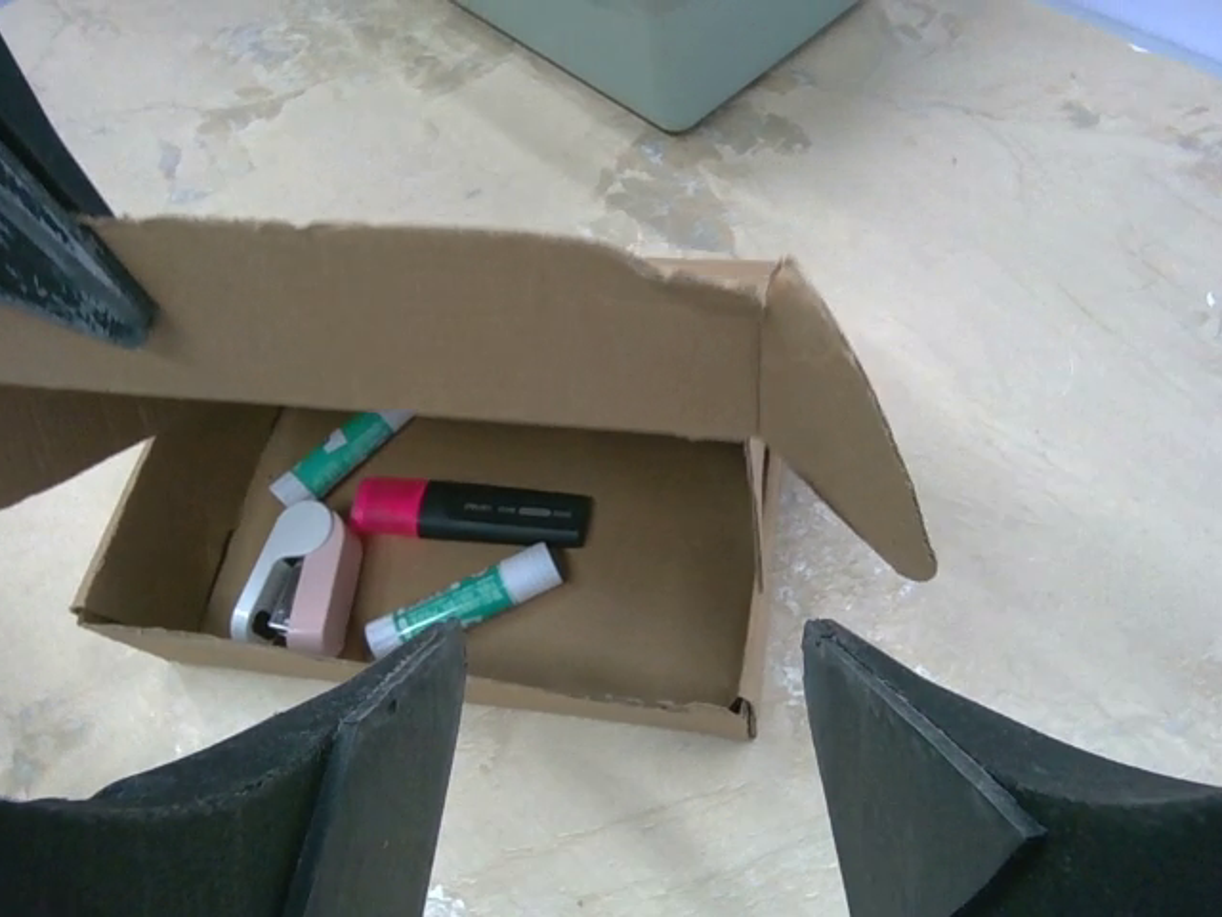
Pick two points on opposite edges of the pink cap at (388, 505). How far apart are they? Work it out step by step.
Actual span ~ 3.0 cm
Opposite edges: (354, 504), (419, 507)
Span in pixels = sqrt((419 - 354)**2 + (507 - 504)**2) = 65 px
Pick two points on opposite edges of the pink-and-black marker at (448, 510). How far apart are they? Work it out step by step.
Actual span ~ 10.5 cm
Opposite edges: (354, 503), (589, 522)
Span in pixels = sqrt((589 - 354)**2 + (522 - 503)**2) = 236 px
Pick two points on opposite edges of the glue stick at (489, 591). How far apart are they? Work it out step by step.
Actual span ~ 8.4 cm
Opposite edges: (371, 647), (554, 561)
Span in pixels = sqrt((554 - 371)**2 + (647 - 561)**2) = 202 px
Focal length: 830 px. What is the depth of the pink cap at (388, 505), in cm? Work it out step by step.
Depth = focal length * actual span / span in pixels = 830 * 3.0 / 65 = 38.3 cm
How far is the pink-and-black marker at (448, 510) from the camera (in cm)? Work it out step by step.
Depth = focal length * actual span / span in pixels = 830 * 10.5 / 236 = 36.9 cm
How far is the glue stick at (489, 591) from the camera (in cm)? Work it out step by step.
Depth = focal length * actual span / span in pixels = 830 * 8.4 / 202 = 34.5 cm
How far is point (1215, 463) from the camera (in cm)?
35.0
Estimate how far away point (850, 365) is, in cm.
15.2
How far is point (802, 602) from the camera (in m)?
0.34
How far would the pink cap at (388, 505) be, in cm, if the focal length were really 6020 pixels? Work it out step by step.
Depth = focal length * actual span / span in pixels = 6020 * 3.0 / 65 = 277.8 cm
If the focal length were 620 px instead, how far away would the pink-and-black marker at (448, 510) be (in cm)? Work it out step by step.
Depth = focal length * actual span / span in pixels = 620 * 10.5 / 236 = 27.6 cm
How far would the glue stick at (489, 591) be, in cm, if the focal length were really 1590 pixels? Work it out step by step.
Depth = focal length * actual span / span in pixels = 1590 * 8.4 / 202 = 66.1 cm
